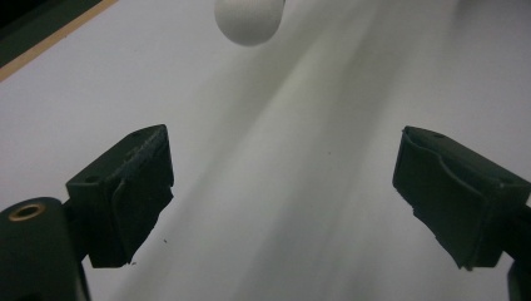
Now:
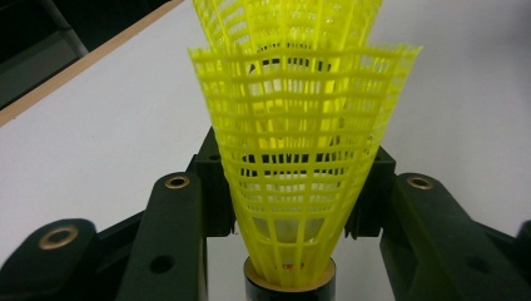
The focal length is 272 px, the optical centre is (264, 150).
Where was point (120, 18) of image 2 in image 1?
out of view
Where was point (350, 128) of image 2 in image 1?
out of view
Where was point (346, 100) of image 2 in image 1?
out of view
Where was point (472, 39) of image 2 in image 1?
out of view
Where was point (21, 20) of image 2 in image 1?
out of view
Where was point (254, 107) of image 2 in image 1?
out of view
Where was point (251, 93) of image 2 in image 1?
out of view
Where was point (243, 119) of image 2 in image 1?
out of view
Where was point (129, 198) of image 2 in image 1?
[171, 96]
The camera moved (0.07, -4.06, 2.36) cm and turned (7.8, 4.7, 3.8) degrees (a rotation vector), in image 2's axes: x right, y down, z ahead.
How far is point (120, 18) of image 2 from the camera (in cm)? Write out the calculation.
In image 1: out of view, so can't triangulate
Depth by eye ≈ 195.1 cm
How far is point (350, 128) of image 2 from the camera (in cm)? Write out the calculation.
In image 1: out of view, so can't triangulate
Depth by eye ≈ 6.1 cm
